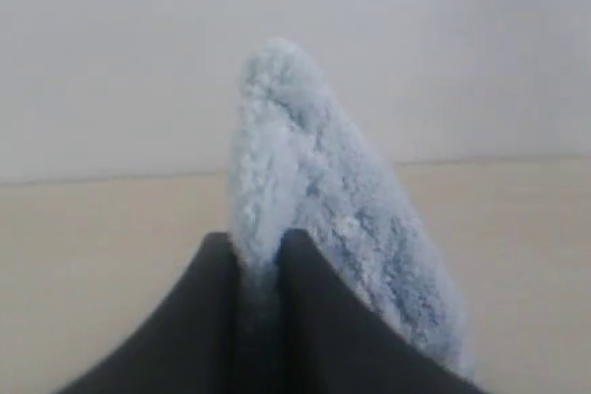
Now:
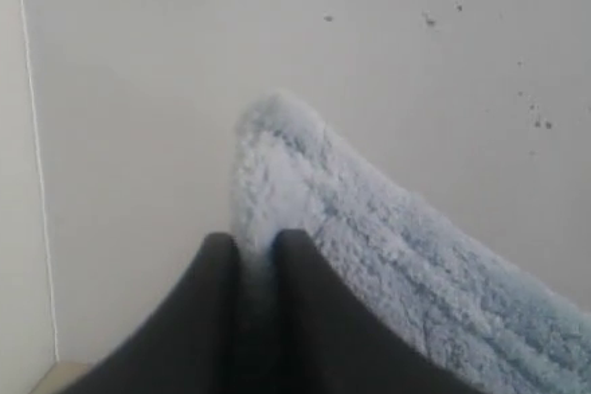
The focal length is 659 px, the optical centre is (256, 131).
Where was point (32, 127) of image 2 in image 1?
out of view
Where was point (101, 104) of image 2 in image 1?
out of view
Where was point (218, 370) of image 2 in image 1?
on the gripper
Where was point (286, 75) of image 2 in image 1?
out of view
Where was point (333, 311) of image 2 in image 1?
on the gripper
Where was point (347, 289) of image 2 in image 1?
on the gripper
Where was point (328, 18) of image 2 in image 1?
out of view
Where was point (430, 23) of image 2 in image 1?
out of view
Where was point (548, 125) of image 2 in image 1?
out of view
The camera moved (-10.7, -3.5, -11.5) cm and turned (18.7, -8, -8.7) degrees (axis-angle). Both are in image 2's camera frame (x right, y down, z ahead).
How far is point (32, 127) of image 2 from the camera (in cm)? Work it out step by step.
In image 1: out of view, so can't triangulate
Depth by eye ~ 72.8 cm
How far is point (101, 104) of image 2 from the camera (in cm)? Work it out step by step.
In image 1: out of view, so can't triangulate
Depth by eye ~ 72.0 cm
